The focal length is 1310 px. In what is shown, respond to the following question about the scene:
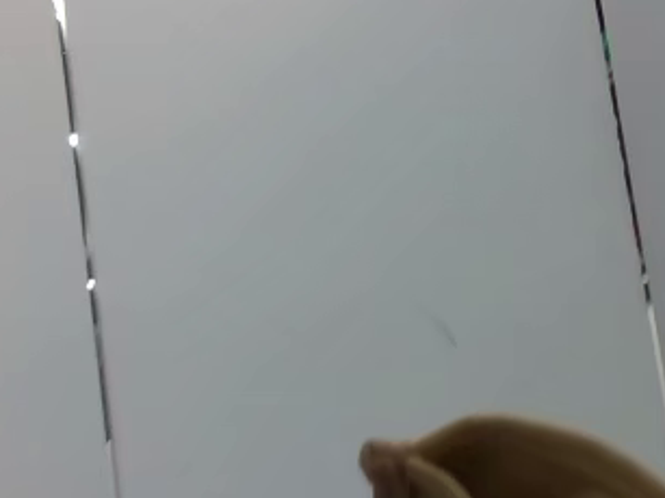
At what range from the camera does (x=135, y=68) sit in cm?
87.6

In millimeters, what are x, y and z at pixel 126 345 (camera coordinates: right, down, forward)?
(-128, 61, 836)

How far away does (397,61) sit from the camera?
3.070 feet

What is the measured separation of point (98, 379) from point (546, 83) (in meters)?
0.39

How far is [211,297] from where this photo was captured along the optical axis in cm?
85.9

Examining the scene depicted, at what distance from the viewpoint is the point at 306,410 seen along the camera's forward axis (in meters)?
0.86

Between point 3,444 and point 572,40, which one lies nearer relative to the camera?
point 3,444

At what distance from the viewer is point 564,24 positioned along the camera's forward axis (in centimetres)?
98.0

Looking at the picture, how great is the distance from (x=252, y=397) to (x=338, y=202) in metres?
0.15

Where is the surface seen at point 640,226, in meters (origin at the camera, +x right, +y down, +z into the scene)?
(0.223, -0.017, 0.940)

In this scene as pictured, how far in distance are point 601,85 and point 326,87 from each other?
0.698 feet

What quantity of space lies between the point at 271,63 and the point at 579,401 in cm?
31.9

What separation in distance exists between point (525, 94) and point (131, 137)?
0.947 feet

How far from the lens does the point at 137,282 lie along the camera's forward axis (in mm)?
846

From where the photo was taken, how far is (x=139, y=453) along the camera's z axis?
0.83m

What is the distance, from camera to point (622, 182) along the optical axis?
3.154ft

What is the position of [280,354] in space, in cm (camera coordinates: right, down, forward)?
(-3.4, 6.9, 86.6)

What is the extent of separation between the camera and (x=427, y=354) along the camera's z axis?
0.90 meters

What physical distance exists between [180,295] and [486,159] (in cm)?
24.4
